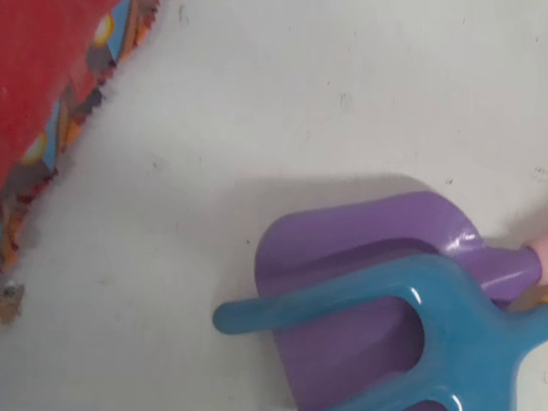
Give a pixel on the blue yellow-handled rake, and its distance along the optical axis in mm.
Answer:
(451, 362), 149 mm

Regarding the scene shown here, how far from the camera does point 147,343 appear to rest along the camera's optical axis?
0.148m

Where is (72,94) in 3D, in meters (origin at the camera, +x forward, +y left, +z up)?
(0.141, 0.047, 0.024)

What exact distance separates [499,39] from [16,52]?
0.191 meters

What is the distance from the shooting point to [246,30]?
0.191 meters

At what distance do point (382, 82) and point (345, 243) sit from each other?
68 millimetres

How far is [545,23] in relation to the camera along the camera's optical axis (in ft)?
0.788

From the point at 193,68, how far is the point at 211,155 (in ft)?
0.094

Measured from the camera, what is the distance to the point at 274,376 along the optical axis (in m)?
0.154

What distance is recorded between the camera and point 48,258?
150 mm

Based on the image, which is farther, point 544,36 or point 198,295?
point 544,36

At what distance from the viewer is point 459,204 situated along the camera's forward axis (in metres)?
0.193

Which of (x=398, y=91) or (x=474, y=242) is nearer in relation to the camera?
(x=474, y=242)

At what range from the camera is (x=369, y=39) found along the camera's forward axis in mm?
206

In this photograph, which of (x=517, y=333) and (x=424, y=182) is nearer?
(x=517, y=333)

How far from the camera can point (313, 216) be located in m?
0.170

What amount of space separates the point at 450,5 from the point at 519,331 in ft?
0.459

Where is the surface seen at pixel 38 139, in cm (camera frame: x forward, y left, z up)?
(13.3, 5.3, 1.3)
